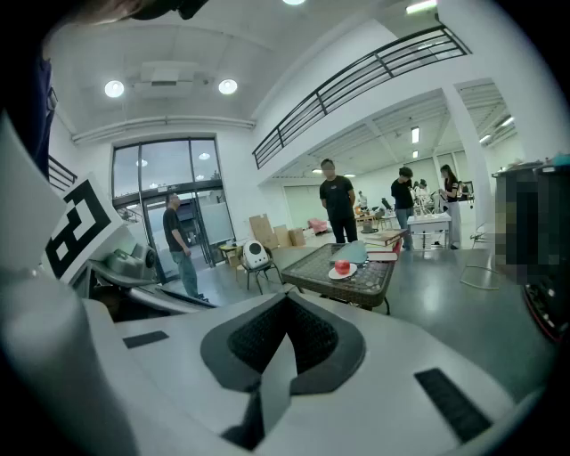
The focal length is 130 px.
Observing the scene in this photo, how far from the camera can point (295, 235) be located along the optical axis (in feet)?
15.424

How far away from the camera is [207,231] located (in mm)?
3868

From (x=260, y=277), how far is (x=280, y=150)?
318.7 cm

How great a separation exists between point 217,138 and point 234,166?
1.190 m

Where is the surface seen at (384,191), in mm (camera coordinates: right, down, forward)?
(4313, -1626, 5066)

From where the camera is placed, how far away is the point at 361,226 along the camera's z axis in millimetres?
4902

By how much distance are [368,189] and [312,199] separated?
2701 mm

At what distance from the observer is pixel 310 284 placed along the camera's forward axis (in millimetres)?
685

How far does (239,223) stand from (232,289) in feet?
7.907

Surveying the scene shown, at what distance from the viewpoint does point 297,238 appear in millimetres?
4721

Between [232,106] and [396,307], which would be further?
[232,106]

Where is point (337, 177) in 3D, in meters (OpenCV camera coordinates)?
(0.760, -0.739, 1.842)

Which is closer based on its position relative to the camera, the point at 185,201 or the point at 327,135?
the point at 327,135

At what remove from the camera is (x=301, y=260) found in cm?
101.9

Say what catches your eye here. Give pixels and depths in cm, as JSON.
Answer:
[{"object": "table", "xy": [355, 267], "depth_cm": 64.5}]

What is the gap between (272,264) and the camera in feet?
6.354

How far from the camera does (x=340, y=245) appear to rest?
3.757ft

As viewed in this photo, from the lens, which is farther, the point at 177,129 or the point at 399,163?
the point at 399,163
